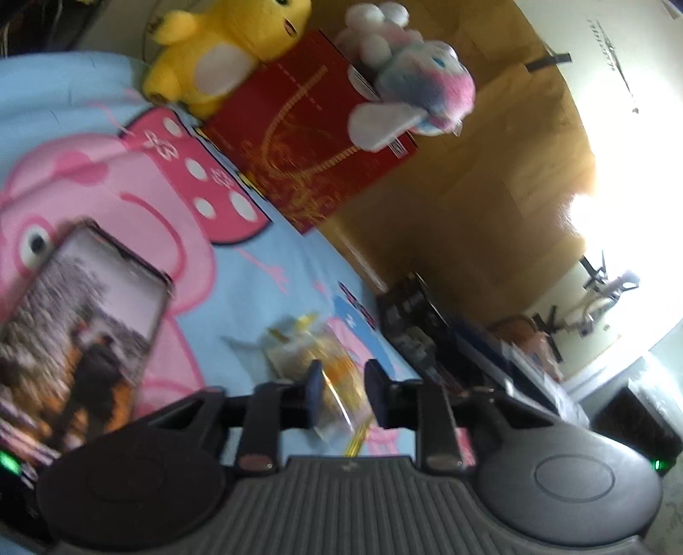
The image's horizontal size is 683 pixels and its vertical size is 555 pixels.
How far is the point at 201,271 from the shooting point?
213 mm

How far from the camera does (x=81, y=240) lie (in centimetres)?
12.4

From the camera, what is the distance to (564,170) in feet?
1.542

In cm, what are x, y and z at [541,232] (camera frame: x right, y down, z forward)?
(37.1, -11.7, 52.7)

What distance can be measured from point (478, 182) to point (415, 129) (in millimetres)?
181

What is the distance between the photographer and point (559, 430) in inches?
2.40

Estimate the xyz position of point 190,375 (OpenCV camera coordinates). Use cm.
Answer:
(-8.9, 4.6, 15.7)

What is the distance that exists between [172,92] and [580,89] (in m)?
0.687

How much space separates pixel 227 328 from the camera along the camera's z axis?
8.07 inches

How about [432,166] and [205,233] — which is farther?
[432,166]

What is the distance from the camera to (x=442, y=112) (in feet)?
1.071

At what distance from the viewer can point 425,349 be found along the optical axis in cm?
47.6

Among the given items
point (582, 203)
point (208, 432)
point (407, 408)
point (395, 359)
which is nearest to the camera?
point (208, 432)

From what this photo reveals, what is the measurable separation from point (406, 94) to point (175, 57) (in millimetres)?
274

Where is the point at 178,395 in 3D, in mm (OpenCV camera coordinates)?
(-90, 53, 144)

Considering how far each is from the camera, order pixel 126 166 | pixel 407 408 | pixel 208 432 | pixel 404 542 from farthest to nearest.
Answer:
pixel 126 166 > pixel 407 408 > pixel 208 432 > pixel 404 542

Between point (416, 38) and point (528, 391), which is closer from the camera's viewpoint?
point (528, 391)

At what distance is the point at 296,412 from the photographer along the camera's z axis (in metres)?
0.095

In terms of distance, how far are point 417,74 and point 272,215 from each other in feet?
0.819

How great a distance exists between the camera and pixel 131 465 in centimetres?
4.9

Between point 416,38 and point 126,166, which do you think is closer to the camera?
point 126,166

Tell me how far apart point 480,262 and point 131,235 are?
559 millimetres

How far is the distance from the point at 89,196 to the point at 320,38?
32.0 centimetres
